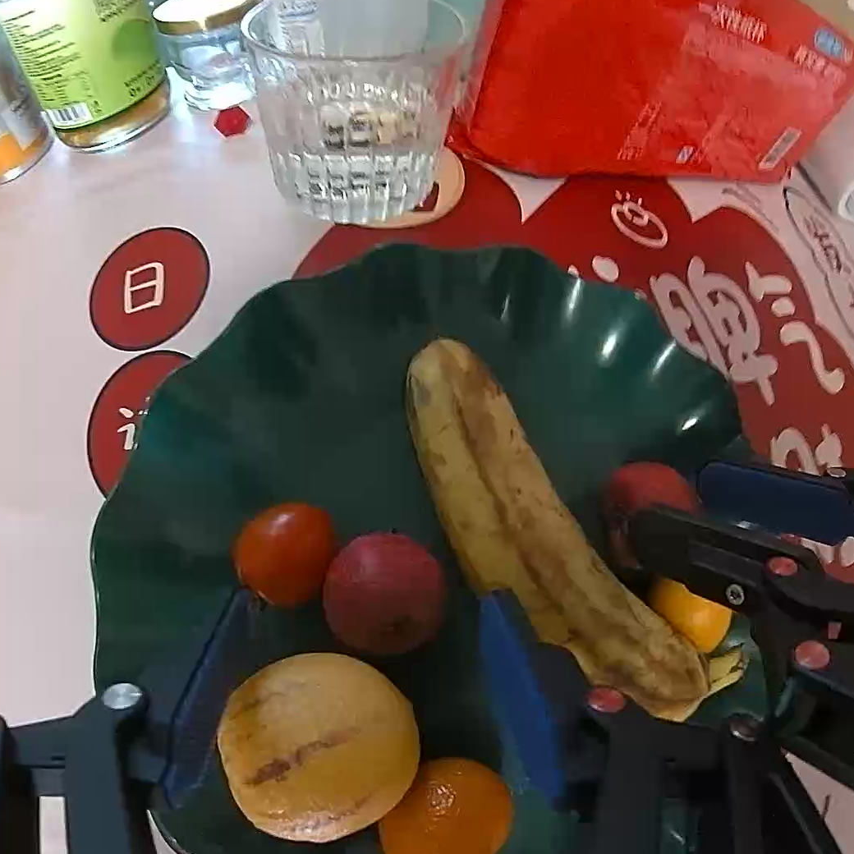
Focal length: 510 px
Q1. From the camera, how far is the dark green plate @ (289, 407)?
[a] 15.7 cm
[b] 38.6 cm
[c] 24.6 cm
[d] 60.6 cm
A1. a

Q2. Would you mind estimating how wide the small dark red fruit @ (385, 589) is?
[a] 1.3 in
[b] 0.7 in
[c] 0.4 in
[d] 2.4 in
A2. a

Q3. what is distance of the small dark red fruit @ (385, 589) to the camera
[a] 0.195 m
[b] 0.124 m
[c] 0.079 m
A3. b

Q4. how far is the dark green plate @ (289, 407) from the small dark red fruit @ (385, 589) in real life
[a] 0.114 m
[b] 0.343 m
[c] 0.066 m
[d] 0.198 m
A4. c

